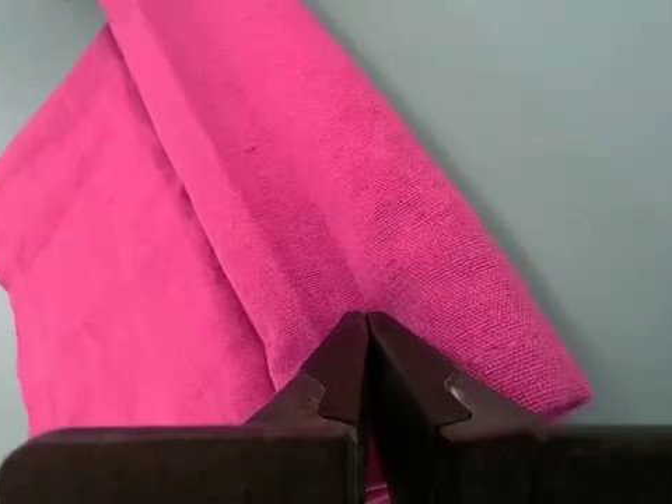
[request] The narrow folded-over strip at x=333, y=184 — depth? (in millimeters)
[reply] 127 mm, roughly.
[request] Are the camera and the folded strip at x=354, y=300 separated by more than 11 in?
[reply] No.
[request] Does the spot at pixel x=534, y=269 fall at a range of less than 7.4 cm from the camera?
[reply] No.
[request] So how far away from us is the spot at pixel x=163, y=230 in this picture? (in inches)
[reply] About 6.3 in from the camera.
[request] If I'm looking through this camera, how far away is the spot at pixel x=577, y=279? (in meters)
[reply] It's about 0.104 m away.
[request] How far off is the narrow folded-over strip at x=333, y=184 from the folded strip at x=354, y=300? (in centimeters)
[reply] It's about 3.3 cm.
